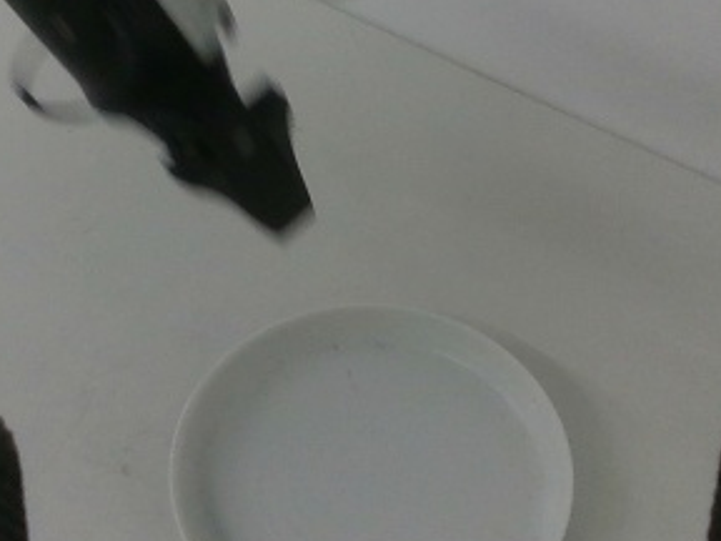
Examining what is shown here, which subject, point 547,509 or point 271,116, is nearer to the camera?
point 271,116

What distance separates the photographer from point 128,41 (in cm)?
39.3

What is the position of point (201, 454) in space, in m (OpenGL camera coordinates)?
(-0.078, -0.090, -0.556)

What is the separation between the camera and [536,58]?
72.5cm

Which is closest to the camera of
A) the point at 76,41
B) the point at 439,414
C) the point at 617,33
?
the point at 76,41

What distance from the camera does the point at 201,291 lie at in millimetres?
634

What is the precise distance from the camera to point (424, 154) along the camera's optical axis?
2.349 ft

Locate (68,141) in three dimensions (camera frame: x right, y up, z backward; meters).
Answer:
(-0.188, 0.083, -0.718)

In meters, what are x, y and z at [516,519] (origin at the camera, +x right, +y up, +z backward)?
(0.072, -0.115, -0.539)

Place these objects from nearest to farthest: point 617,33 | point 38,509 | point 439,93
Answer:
1. point 38,509
2. point 617,33
3. point 439,93

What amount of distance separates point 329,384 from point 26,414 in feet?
0.512

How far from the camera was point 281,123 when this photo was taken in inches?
16.49

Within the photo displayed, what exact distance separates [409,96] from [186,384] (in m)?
0.271

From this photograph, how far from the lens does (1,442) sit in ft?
0.360

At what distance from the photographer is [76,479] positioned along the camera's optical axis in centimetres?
55.1

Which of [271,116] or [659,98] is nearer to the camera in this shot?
[271,116]

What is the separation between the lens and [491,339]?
618 mm

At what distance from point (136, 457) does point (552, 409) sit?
20.5 centimetres

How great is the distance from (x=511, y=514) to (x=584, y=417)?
0.073 m

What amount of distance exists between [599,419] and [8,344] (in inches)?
12.30

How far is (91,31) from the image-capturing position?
38.7cm

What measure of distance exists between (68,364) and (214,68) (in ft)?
0.800

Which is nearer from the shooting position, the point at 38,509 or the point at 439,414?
the point at 38,509
